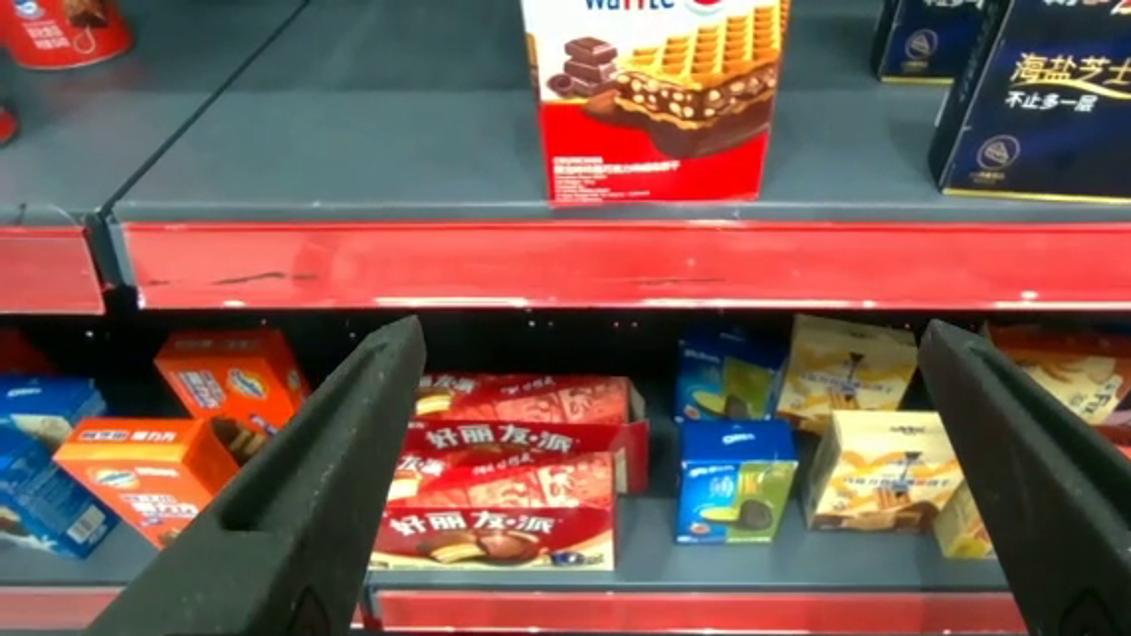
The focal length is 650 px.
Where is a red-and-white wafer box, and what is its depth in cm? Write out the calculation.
Pixel: (652, 98)
Endpoints: (539, 103), (773, 103)
Apparent span = 773 - 539 = 234 px
True span ≈ 8.5 cm
Depth = focal length × true span / apparent span = 650 × 8.5 / 234 = 23.6 cm
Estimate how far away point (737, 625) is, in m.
0.581
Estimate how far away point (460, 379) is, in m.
0.559
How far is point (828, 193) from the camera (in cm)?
27.0
